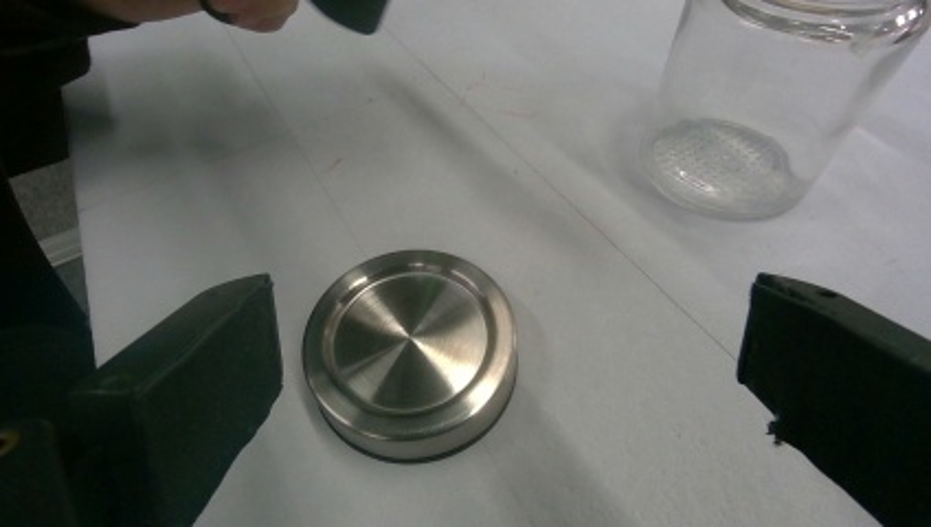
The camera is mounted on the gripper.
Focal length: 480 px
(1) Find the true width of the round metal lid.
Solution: 6.9 cm
